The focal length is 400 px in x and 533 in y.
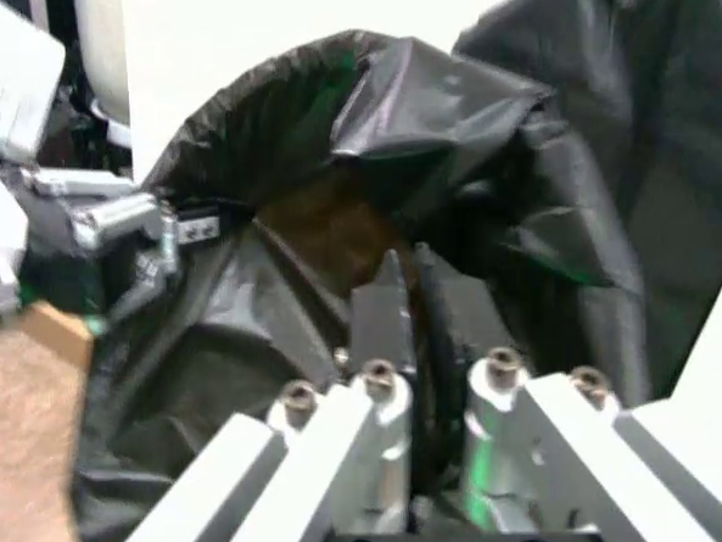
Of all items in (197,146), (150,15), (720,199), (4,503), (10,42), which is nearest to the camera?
(10,42)

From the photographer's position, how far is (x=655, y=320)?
1.273 ft

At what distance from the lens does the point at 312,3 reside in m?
0.528

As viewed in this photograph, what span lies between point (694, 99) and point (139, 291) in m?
0.447

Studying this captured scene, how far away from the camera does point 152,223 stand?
0.676 feet

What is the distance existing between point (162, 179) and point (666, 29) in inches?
16.45

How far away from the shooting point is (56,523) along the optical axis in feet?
1.507

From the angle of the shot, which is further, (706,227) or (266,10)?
(266,10)

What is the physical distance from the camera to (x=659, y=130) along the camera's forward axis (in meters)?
0.358

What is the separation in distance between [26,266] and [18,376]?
558mm

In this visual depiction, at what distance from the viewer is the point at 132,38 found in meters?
0.697

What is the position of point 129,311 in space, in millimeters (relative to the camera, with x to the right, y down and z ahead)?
(-122, 16, 209)

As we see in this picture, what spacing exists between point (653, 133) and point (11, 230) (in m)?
0.468

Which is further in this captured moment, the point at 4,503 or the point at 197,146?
the point at 4,503

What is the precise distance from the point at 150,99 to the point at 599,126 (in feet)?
2.339

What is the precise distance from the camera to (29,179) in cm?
17.6

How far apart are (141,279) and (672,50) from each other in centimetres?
44.1

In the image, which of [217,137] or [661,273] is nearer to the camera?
[217,137]

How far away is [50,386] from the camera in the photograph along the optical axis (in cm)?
58.3

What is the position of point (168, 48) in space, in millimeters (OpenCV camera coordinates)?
(-323, -281, 666)

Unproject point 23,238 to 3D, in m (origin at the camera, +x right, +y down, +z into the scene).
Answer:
(-0.140, -0.010, 0.166)

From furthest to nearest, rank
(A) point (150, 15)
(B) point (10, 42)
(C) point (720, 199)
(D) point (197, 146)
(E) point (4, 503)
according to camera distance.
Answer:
(A) point (150, 15), (E) point (4, 503), (C) point (720, 199), (D) point (197, 146), (B) point (10, 42)

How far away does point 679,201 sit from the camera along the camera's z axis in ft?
1.175
